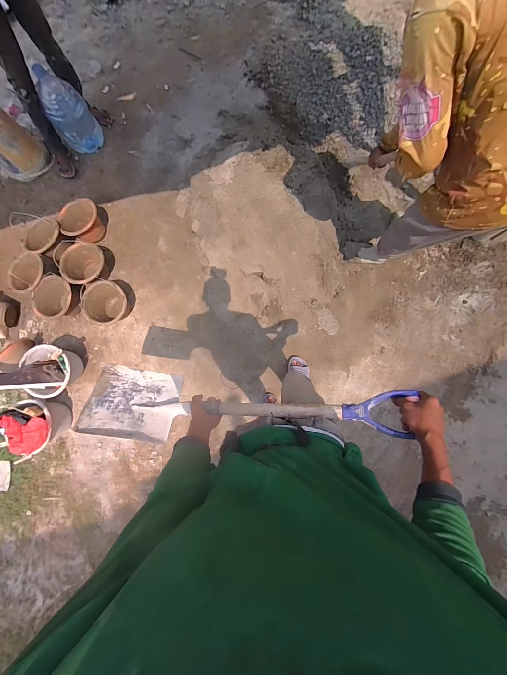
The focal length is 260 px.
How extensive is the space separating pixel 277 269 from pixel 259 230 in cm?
22.8

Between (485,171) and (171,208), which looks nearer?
(485,171)

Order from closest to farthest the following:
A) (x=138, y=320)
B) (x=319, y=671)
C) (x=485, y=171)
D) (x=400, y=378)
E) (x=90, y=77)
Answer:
(x=319, y=671) → (x=485, y=171) → (x=400, y=378) → (x=138, y=320) → (x=90, y=77)

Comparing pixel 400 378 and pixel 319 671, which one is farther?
pixel 400 378

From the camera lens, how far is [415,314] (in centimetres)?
149.2

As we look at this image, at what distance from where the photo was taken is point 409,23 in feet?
1.743

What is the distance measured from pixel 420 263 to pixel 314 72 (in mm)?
1361

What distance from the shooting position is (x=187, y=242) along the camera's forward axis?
169.6 centimetres

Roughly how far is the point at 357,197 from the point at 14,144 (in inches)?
82.61

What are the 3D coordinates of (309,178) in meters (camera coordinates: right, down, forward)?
(0.308, -0.881, 1.434)

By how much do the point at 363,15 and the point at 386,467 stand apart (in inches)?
111.31

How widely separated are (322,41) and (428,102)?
5.759 feet

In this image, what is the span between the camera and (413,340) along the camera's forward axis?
1486mm

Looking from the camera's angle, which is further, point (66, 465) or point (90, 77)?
point (90, 77)

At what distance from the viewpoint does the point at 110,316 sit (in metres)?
1.625

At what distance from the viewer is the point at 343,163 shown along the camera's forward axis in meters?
1.563

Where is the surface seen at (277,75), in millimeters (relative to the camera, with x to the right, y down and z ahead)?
(156, -1715, 1692)

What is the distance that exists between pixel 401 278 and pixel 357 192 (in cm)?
58.5

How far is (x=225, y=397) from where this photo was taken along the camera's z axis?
4.985 ft

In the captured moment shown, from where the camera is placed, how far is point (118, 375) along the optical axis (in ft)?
3.078

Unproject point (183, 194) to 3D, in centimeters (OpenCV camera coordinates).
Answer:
(-47.0, -96.2, 174.1)

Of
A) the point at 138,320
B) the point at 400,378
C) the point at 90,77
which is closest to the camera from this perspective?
the point at 400,378

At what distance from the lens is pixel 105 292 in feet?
5.122
